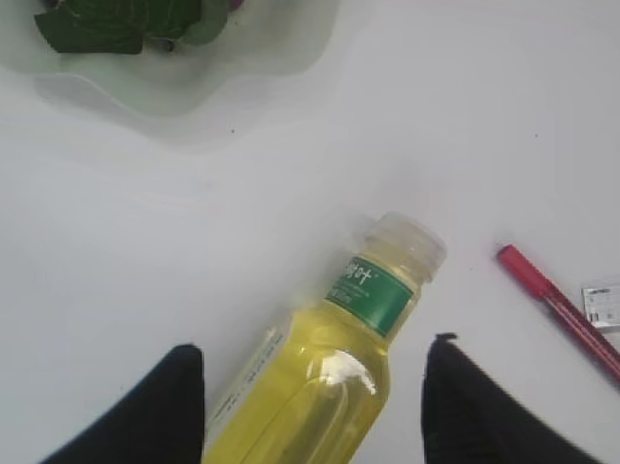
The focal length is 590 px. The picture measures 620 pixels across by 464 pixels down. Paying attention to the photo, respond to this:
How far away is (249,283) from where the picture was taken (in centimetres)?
33.3

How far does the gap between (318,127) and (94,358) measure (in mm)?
178

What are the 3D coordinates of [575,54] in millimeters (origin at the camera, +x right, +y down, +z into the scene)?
(166, -111, 377)

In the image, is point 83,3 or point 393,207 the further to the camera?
point 393,207

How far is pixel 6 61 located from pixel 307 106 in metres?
0.16

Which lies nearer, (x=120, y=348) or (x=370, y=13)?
(x=120, y=348)

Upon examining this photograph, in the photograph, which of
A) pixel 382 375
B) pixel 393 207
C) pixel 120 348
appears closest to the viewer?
pixel 382 375

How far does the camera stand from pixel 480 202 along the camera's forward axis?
35.9 centimetres

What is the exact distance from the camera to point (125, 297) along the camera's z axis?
32.1 centimetres

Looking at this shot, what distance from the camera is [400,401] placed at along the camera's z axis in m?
0.34

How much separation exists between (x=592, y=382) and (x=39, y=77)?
0.36 metres

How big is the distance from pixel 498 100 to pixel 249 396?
230 millimetres

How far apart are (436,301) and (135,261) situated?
173 millimetres

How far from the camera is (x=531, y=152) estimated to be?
1.204 ft

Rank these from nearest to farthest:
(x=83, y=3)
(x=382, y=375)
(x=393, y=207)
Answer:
(x=83, y=3), (x=382, y=375), (x=393, y=207)

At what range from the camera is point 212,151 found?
1.101 ft

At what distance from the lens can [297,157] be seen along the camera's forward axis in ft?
1.13

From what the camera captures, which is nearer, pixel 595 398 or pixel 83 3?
pixel 83 3

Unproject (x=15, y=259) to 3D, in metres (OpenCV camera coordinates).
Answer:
(-0.155, 0.014, 0.314)

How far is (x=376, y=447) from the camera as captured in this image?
337mm

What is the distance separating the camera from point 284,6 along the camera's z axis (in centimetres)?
33.4

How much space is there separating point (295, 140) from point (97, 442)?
27.6 cm

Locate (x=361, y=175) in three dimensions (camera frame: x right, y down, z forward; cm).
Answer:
(3.0, -3.3, 34.9)
